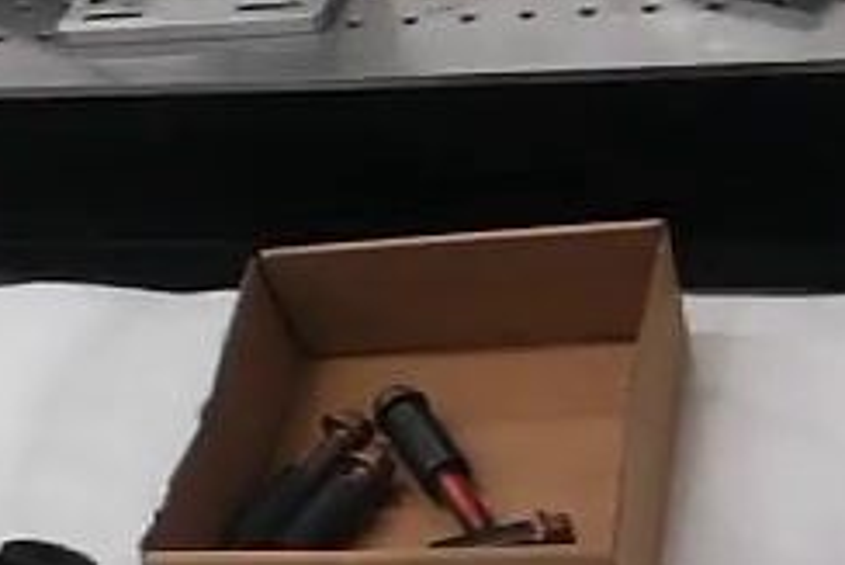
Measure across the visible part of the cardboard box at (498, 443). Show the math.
Physical size ≈ 15.3 cm
Endpoints: (192, 443), (673, 443)
Size in pixels = 673 - 192 = 481 px
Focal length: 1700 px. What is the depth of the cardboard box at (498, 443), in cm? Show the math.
Depth = focal length × physical size / size in pixels = 1700 × 15.3 / 481 = 54.1 cm
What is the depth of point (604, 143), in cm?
61.4
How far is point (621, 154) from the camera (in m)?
0.614
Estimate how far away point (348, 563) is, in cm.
49.0
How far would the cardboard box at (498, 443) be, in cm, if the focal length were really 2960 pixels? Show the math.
Depth = focal length × physical size / size in pixels = 2960 × 15.3 / 481 = 94.2 cm
